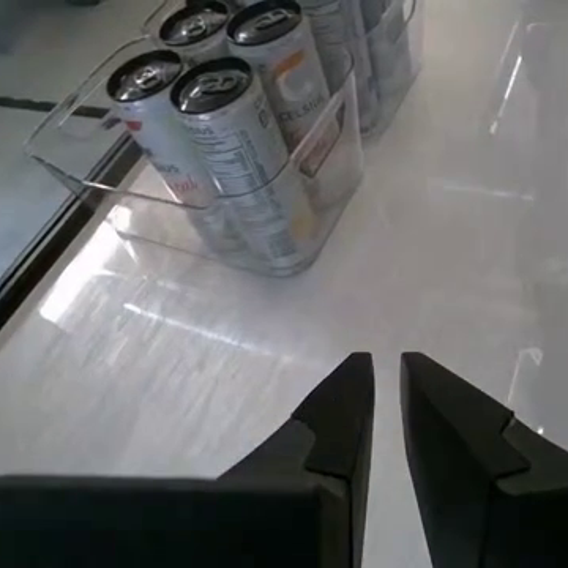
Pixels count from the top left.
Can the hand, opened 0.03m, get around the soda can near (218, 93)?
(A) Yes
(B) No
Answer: B
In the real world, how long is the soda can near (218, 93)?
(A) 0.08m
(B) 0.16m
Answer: B
